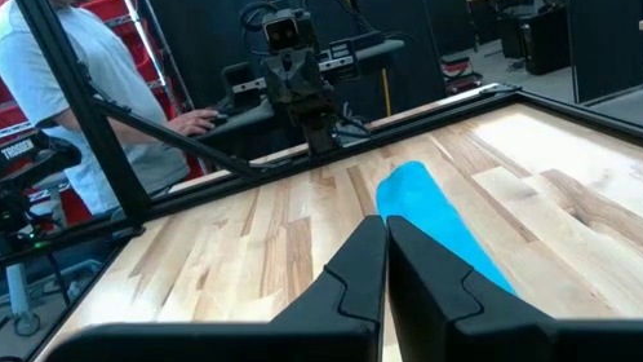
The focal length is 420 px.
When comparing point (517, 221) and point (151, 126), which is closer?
point (517, 221)

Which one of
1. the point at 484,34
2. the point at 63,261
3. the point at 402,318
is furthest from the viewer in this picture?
the point at 484,34

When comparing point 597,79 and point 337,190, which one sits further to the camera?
point 597,79

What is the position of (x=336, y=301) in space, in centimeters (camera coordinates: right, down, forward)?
(0.2, 1.8, 6.3)

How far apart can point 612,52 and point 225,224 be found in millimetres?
2713

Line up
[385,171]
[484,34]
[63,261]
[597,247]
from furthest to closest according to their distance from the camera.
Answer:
[484,34], [63,261], [385,171], [597,247]

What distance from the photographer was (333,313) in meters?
0.06

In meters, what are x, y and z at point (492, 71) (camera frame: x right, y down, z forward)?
(1.757, -1.117, 4.123)

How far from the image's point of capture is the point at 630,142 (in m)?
0.47

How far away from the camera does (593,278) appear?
0.31 m

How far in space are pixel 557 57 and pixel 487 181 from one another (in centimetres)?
390.5

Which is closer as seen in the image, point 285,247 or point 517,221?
point 517,221

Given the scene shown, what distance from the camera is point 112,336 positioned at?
0.04m

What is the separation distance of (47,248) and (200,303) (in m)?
0.53

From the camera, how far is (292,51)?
0.59 metres

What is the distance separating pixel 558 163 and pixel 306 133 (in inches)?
16.40

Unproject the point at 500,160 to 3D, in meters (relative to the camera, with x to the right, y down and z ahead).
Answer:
(0.241, -0.027, 0.545)

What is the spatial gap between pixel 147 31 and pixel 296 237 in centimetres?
232.3

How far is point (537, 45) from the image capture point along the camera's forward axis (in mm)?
3656

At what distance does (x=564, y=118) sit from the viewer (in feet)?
1.98

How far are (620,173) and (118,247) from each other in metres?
0.73

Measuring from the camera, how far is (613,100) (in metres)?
2.73

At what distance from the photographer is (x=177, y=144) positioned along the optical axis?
2.585 feet
